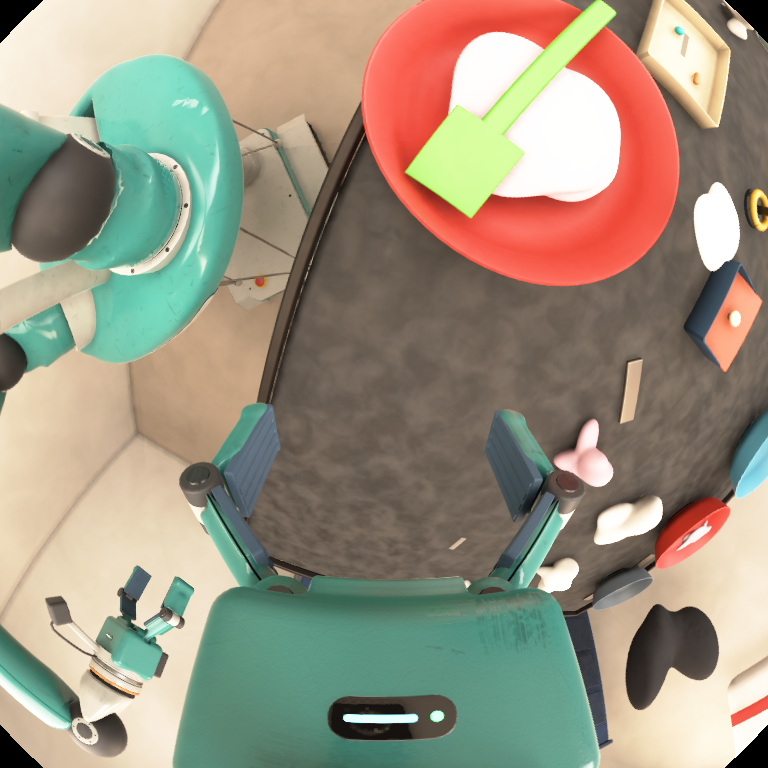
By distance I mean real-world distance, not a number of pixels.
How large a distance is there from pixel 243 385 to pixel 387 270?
4.132 feet

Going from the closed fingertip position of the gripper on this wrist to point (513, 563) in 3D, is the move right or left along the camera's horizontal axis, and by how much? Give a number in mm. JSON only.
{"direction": "right", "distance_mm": 34}

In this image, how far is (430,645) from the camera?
0.124ft

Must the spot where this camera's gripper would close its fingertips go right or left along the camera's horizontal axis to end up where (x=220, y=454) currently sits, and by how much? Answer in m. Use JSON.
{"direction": "left", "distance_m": 0.057}

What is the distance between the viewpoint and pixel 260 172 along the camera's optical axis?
0.724m

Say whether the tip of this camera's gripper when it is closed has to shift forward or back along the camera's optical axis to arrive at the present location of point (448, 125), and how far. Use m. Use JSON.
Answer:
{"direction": "forward", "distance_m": 0.048}

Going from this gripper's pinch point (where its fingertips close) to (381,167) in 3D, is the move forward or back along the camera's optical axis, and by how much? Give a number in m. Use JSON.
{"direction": "forward", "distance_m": 0.061}

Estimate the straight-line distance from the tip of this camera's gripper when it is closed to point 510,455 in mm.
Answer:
55

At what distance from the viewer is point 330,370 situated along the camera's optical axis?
1.290 ft

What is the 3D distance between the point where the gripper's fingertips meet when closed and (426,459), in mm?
338

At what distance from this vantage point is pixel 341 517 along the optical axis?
55.1 centimetres

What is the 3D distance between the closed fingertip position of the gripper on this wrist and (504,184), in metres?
0.228

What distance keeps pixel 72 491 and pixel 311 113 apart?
7.263 feet

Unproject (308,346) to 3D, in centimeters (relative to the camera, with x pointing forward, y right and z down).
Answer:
(37.9, -9.5, -4.7)

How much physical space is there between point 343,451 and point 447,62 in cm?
51.8

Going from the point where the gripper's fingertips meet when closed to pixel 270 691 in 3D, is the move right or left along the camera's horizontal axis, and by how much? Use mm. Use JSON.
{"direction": "left", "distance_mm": 17}

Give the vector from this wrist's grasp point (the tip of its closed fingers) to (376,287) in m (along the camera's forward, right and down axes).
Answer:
(0.200, -0.008, -0.128)

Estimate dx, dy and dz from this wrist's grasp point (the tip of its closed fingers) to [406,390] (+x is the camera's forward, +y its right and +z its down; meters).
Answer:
(0.262, 0.029, -0.012)

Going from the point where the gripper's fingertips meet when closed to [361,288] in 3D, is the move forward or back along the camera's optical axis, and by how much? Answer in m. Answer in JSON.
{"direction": "forward", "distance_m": 0.202}

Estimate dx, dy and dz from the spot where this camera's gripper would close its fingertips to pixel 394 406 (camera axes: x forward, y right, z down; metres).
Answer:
(0.276, 0.014, 0.010)
